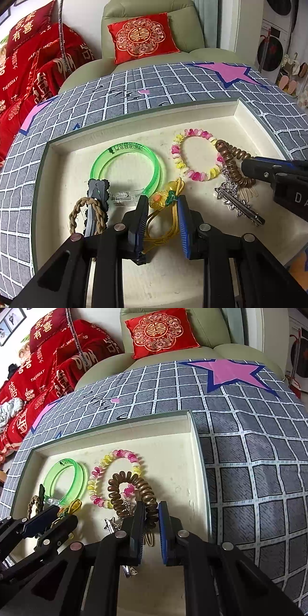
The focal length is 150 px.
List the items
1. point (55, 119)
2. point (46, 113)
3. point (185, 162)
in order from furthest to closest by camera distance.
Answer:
point (46, 113) > point (55, 119) > point (185, 162)

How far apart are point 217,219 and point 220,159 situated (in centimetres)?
6.5

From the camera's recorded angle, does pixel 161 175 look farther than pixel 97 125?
No

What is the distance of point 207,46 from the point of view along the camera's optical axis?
889mm

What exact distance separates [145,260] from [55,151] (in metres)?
0.183

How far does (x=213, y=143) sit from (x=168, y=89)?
0.160m

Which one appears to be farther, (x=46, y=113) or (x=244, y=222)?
(x=46, y=113)

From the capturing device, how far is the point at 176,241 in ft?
0.371

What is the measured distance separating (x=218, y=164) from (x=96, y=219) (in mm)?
136

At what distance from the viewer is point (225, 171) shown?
0.144 m

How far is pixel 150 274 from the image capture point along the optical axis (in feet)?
0.317

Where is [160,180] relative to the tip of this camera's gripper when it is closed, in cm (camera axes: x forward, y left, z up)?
(2.2, 0.2, 1.5)

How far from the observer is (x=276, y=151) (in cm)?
13.1

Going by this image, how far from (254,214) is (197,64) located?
40.1 cm

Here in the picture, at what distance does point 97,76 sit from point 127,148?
1.979ft

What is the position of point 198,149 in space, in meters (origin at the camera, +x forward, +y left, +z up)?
(0.169, -0.054, 0.005)

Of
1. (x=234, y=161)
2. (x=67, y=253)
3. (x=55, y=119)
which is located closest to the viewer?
(x=67, y=253)

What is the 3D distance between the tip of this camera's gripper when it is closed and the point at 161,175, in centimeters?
3.2

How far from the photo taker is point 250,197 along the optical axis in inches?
4.97

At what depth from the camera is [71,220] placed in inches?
4.53

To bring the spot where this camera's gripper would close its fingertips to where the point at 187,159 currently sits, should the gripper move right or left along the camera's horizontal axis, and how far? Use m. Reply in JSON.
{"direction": "right", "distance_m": 0.030}

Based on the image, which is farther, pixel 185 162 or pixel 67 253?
pixel 185 162

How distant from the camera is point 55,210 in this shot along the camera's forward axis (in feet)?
0.457

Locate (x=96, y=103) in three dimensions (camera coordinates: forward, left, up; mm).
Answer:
(269, 117, 104)

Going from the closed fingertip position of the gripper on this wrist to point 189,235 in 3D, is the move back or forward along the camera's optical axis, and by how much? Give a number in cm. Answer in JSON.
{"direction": "back", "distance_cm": 5.8}

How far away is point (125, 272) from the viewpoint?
99mm

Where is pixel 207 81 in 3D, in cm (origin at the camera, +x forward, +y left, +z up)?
(28.0, -11.6, 16.2)
